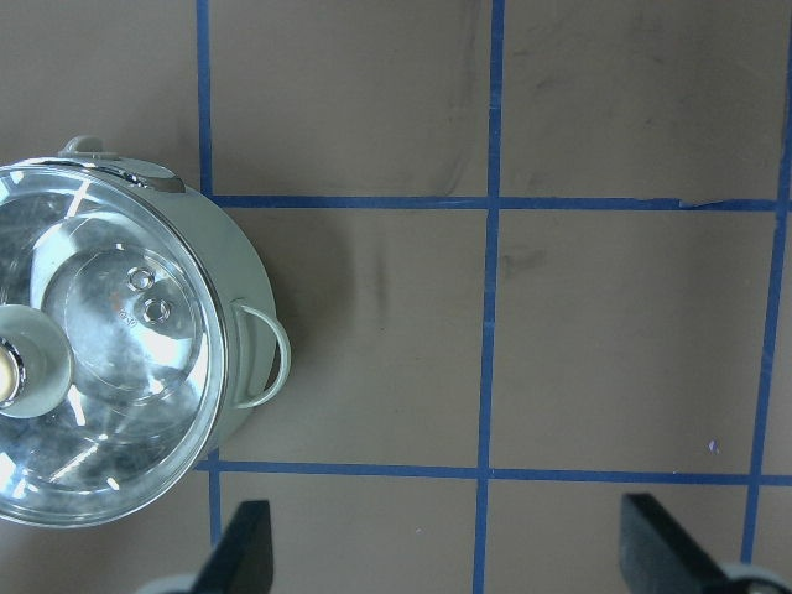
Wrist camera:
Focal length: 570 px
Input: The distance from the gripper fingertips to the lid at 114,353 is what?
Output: 37.4 centimeters
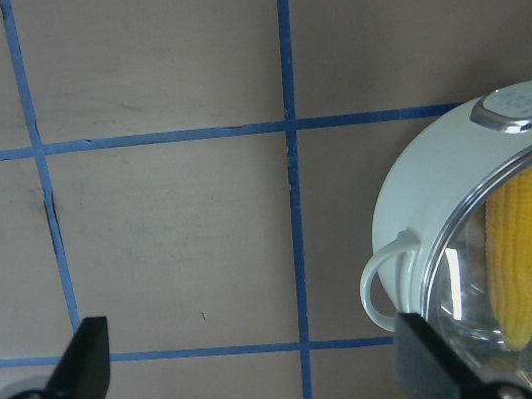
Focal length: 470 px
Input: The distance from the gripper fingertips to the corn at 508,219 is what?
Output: 28.4 centimeters
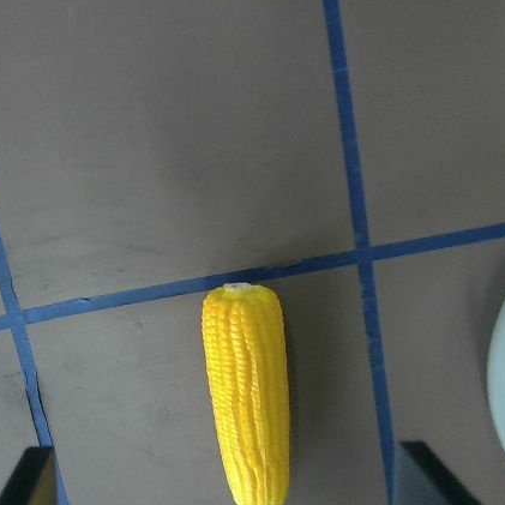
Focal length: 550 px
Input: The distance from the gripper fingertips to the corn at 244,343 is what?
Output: 17.8 centimeters
